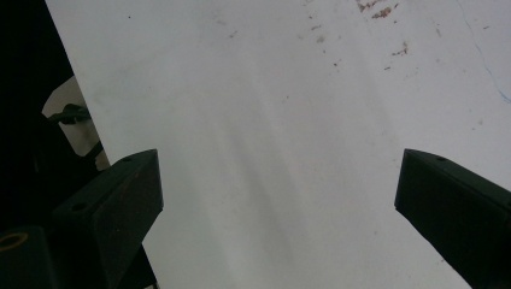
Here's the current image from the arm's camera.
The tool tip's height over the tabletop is 88 mm.
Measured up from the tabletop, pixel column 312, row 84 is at 0 mm.
